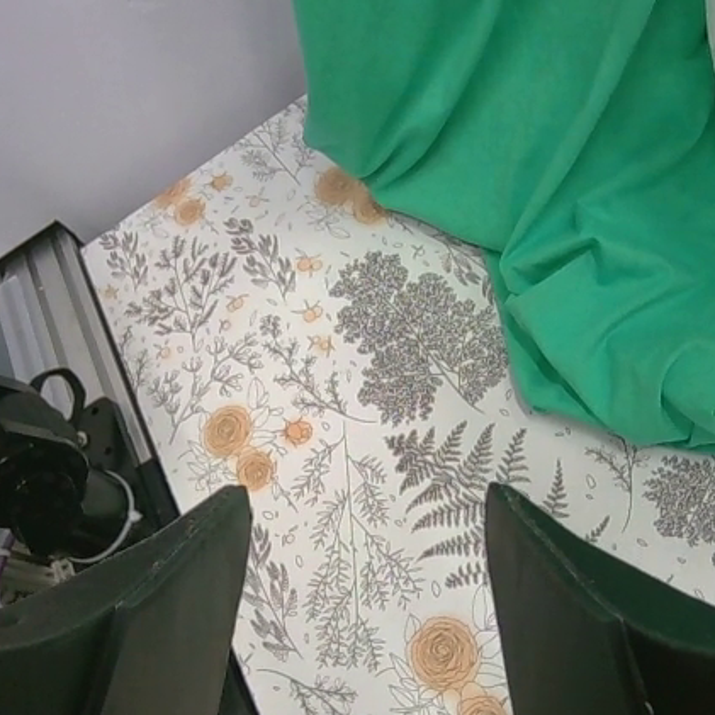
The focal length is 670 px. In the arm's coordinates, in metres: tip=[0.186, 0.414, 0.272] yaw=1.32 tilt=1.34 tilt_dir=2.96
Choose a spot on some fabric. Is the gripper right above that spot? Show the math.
Fabric: at (547, 131)
Where the gripper would land: (515, 643)
Offset right in the image ≈ 0.058 m
Offset up in the image ≈ 0.299 m
Image right, in the arm's axes = (cos(yaw), sin(yaw)) = (cos(1.32), sin(1.32)) = (0.248, 0.969)
Image up, in the arm's axes = (-sin(yaw), cos(yaw)) = (-0.969, 0.248)
Move = offset right × image right + offset up × image up = 0.058 × (0.248, 0.969) + 0.299 × (-0.969, 0.248) = (-0.275, 0.130) m
Target = tip + move = (0.186, 0.414) + (-0.275, 0.130) = (-0.089, 0.544) m
Distance to move = √((-0.275)² + 0.130²) = 0.304 m
Lined up (within 0.02 m)? 0.304 ≥ 0.02, so no
